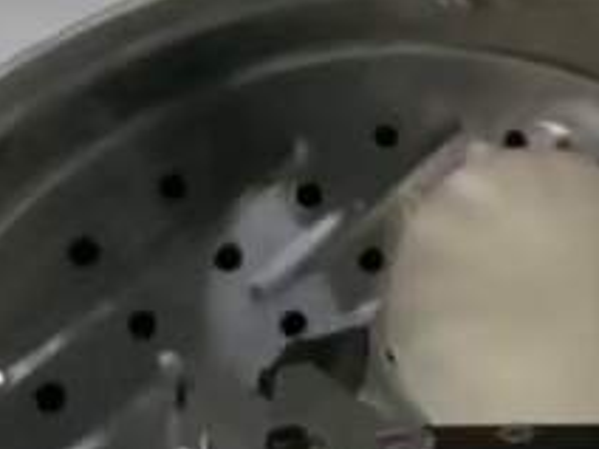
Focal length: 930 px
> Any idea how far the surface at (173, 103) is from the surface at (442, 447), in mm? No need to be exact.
around 114 millimeters
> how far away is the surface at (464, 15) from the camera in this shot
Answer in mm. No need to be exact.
around 205 millimeters
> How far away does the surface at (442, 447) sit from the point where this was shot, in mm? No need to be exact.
around 162 millimeters
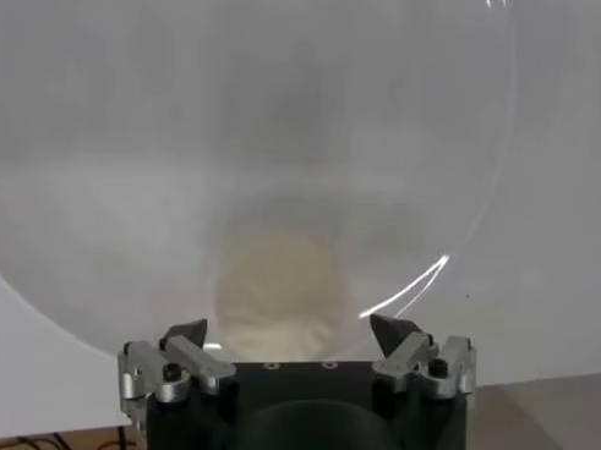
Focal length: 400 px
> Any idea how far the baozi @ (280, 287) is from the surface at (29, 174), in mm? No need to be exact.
around 151 millimeters
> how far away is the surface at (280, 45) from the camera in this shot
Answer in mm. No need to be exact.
around 225 millimeters
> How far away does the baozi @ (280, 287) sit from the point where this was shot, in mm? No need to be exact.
around 244 millimeters
